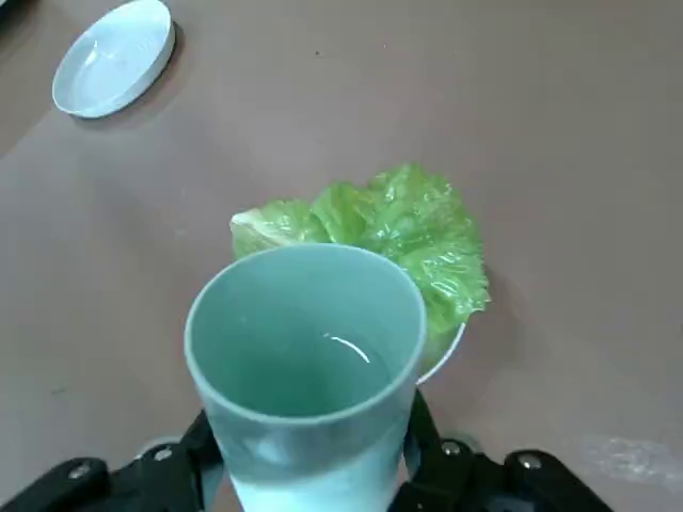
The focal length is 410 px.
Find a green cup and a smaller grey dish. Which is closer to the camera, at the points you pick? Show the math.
Green cup: pixel (304, 364), depth ~ 16.3 cm
Smaller grey dish: pixel (447, 346), depth ~ 22.0 cm
Compare the depths: 16.3 < 22.0
Answer: green cup
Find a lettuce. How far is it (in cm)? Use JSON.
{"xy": [406, 228], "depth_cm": 24.4}
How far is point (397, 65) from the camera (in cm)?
36.9
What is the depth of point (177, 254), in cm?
37.2
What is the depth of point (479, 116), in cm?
32.2
